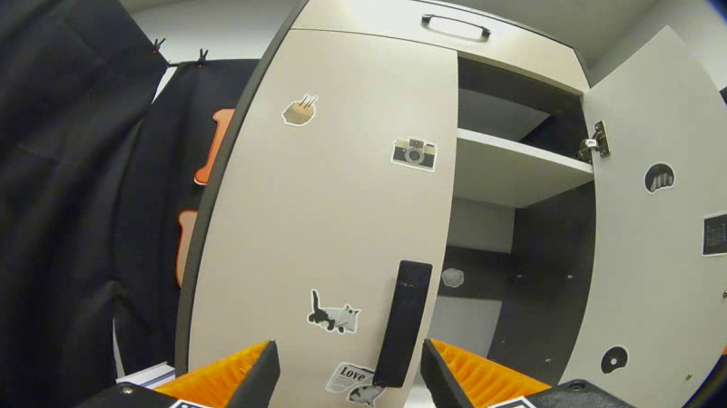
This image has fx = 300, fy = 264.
less depth (the spot at (342, 198) vs the spot at (474, 145)) = spot at (342, 198)
shallower of the spot at (528, 21) and the spot at (296, 142) = spot at (296, 142)
closer to viewer the spot at (412, 170) vs the spot at (477, 71) = spot at (412, 170)
depth reading for the spot at (242, 284) (metres) = 0.270
